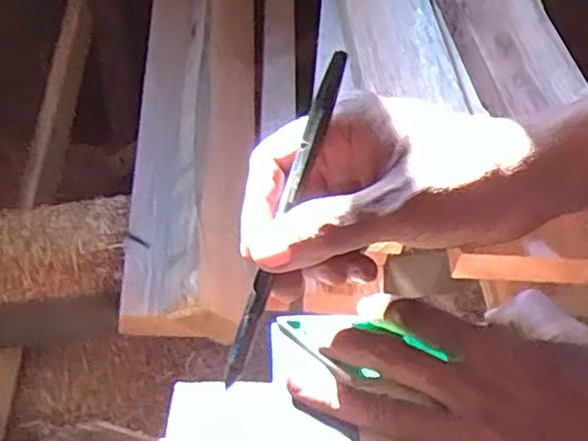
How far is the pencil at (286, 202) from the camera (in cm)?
28.7
